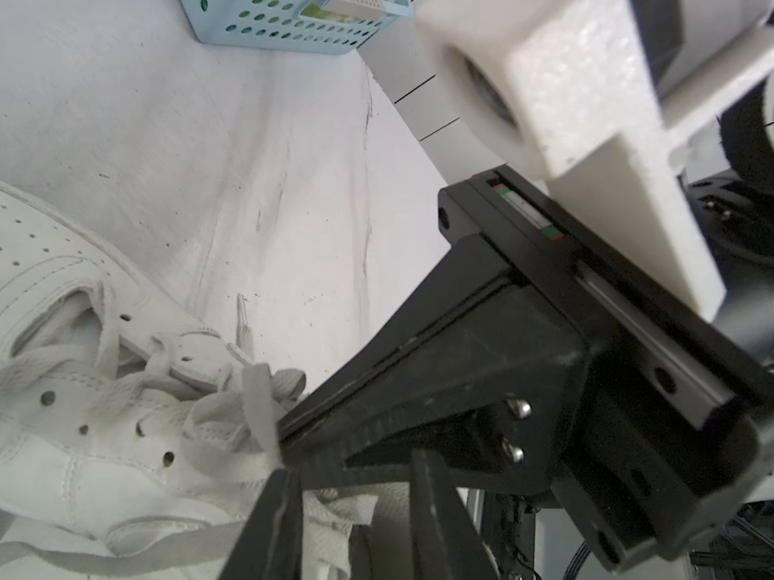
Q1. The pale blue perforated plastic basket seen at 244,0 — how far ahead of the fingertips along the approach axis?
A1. Close to 0.252 m.

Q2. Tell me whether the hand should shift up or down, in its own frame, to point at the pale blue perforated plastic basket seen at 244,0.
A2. Go up.

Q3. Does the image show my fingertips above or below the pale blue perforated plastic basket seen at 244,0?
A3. In the image, the fingertips are below the pale blue perforated plastic basket seen at 244,0.

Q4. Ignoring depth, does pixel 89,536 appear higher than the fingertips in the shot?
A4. No.

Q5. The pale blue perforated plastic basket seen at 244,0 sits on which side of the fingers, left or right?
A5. The answer is left.

